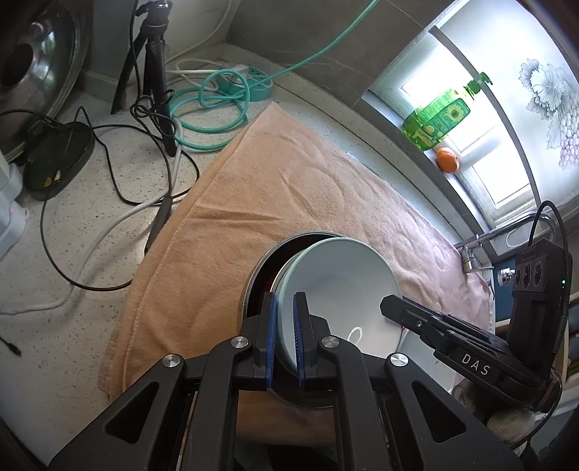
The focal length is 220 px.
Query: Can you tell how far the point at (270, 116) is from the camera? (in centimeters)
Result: Approx. 31.1 cm
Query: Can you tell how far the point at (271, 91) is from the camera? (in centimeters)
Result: Approx. 41.1 cm
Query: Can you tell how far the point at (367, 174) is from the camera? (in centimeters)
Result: Approx. 37.0 cm
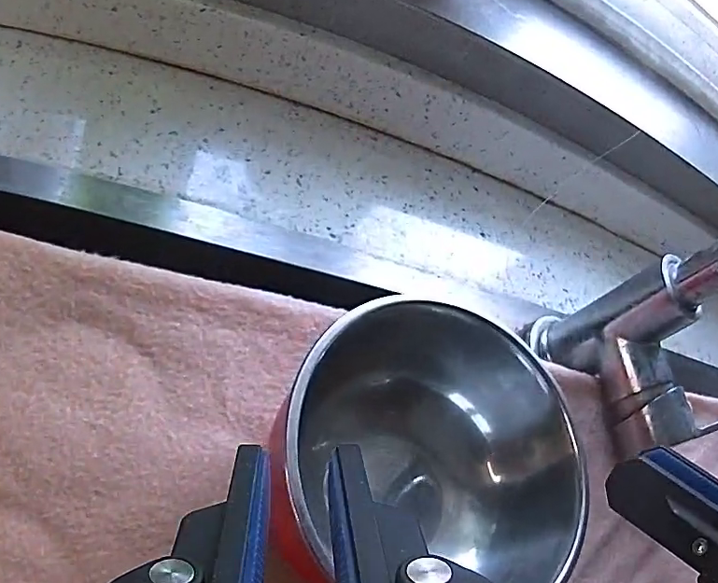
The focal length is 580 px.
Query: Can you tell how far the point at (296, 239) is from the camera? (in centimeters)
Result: Approx. 28.4 cm
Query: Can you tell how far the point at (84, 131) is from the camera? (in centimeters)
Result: Approx. 26.0 cm
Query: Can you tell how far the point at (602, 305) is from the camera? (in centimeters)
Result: Approx. 28.1 cm
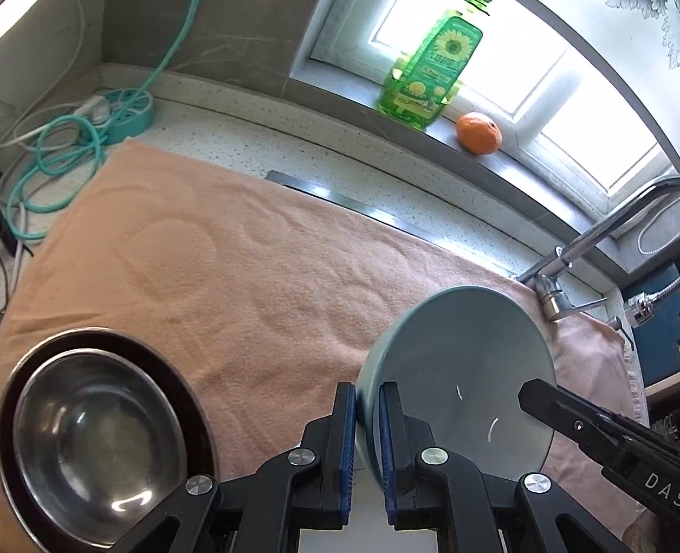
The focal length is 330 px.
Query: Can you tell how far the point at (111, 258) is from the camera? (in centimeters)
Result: Approx. 24.3 cm
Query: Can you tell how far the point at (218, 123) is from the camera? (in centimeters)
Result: Approx. 43.6 cm
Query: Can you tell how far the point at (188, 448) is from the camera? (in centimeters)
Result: Approx. 14.3 cm
